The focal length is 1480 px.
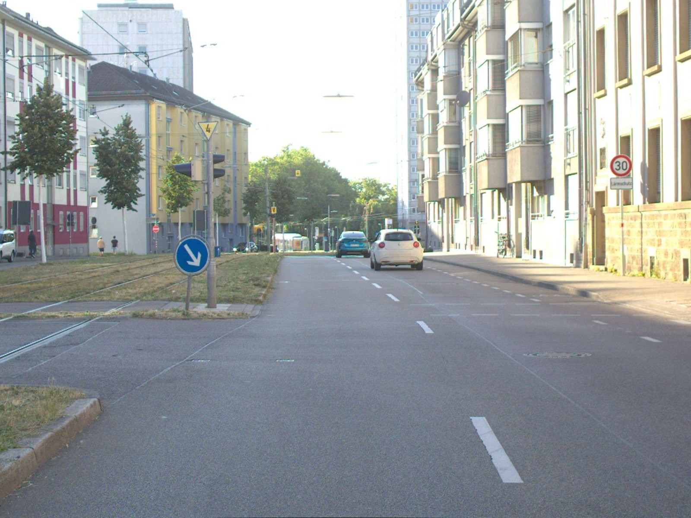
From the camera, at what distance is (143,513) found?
7825 mm

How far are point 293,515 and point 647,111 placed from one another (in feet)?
110

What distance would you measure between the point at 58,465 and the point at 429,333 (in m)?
12.2

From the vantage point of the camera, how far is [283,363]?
16.2 m

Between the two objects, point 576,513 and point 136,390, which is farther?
point 136,390

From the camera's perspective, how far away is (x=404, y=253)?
1996 inches

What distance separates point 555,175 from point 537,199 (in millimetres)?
5280

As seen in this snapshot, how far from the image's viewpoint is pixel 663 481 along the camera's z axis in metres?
9.01

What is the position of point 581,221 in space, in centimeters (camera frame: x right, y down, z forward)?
(779, -123, 4908)

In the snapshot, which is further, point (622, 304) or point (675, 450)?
point (622, 304)

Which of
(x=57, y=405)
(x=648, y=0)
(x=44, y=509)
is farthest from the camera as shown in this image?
(x=648, y=0)

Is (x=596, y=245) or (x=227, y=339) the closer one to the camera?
(x=227, y=339)

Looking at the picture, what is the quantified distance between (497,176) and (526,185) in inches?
118

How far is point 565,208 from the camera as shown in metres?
53.1

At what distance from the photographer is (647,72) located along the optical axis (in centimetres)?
3948

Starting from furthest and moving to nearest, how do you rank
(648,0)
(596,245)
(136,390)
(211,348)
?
(596,245) → (648,0) → (211,348) → (136,390)

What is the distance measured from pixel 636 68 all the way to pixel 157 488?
3475 cm

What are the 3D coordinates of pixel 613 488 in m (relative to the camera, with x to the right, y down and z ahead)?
(1.59, 1.35, 8.78)

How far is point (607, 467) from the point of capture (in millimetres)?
9512

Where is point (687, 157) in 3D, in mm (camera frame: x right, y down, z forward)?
(8186, -2419, 35539)

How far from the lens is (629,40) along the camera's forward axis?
41.7 metres

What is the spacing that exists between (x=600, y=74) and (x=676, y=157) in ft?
31.1

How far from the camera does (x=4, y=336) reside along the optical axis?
1981 centimetres
